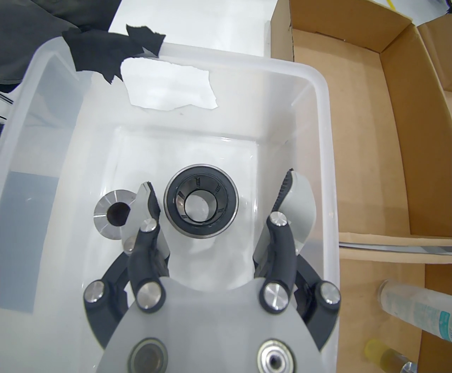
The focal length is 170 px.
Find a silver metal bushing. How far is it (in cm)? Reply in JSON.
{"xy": [115, 214], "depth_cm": 13.1}
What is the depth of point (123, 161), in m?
0.187
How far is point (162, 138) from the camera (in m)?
0.197
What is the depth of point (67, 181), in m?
0.174
